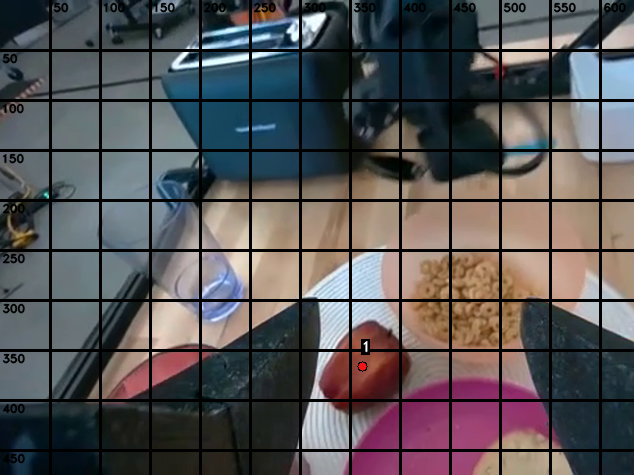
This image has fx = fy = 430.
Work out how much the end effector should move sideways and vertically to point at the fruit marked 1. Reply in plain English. Move 0.027 m to the left and 0.152 m down to align with the fruit marked 1.
